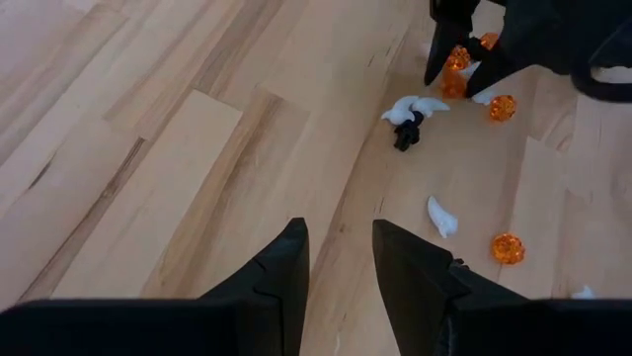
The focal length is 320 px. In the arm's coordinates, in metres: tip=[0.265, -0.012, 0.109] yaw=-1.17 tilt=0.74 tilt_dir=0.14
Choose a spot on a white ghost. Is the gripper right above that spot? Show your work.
White ghost: pixel (444, 221)
Spot straight below the gripper: (295, 268)
Error right in the image ≈ 0.111 m
Error up in the image ≈ 0.036 m
Image right, in the arm's axes = (cos(yaw), sin(yaw)) = (cos(-1.17), sin(-1.17)) = (0.390, -0.921)
Image up, in the arm's axes = (-sin(yaw), cos(yaw)) = (0.921, 0.390)
Move = error right × image right + error up × image up = 0.111 × (0.390, -0.921) + 0.036 × (0.921, 0.390) = (0.076, -0.088) m
Goal = tip + move = (0.265, -0.012) + (0.076, -0.088) = (0.341, -0.100) m
Length of the move = √(0.076² + (-0.088)²) = 0.116 m
Lined up (within 0.02 m)? 0.116 ≥ 0.02, so no
